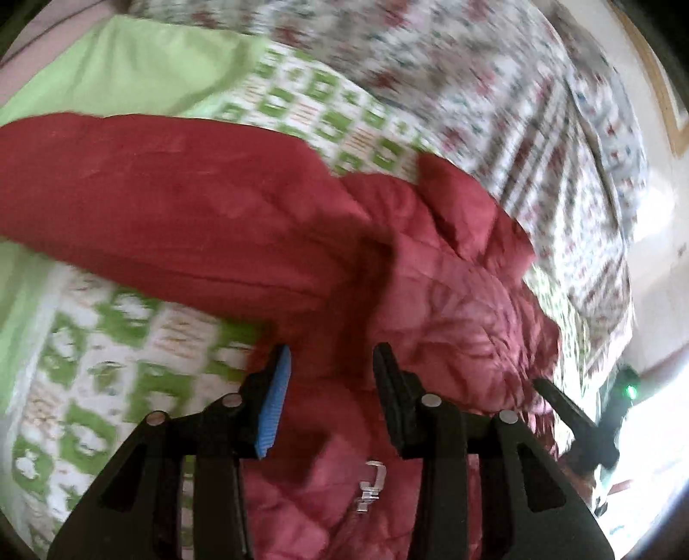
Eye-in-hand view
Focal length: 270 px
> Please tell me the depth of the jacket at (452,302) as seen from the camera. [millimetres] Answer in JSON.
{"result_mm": 209}
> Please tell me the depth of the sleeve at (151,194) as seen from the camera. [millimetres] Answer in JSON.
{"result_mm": 140}
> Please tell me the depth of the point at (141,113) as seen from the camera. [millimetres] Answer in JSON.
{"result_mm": 189}
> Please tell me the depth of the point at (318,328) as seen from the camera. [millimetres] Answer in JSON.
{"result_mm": 166}
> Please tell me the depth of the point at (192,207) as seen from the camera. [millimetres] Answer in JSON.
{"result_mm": 152}
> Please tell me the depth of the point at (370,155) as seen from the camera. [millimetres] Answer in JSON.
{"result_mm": 323}
